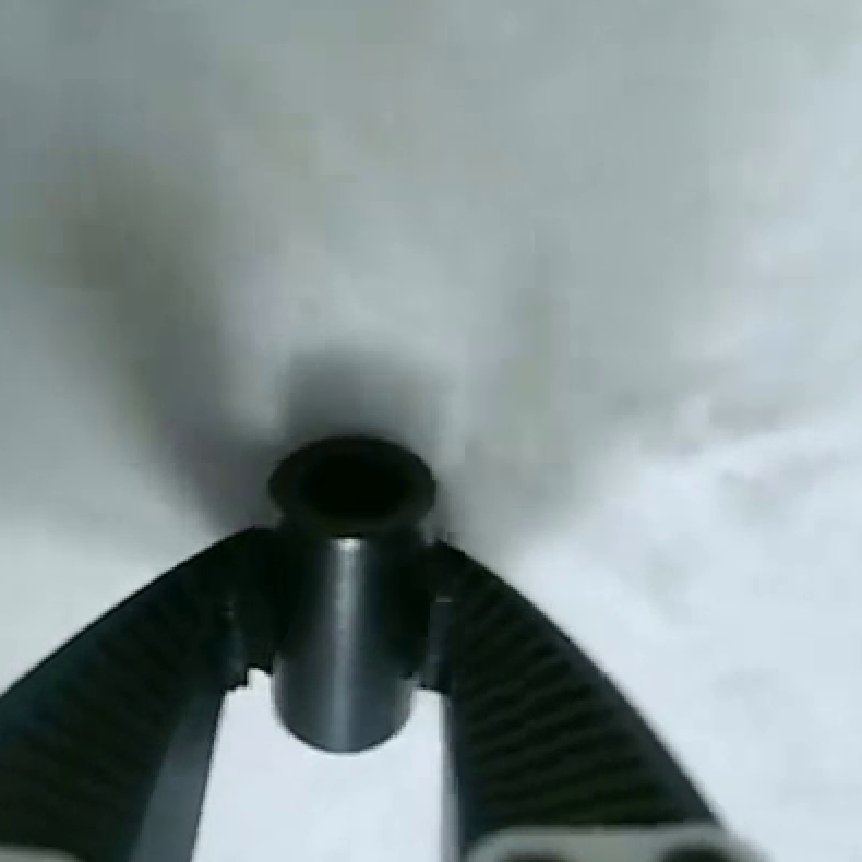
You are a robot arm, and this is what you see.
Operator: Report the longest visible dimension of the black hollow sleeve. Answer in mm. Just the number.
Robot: 41
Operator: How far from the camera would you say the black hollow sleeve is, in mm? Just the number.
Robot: 120
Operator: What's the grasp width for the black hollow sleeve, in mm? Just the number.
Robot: 18
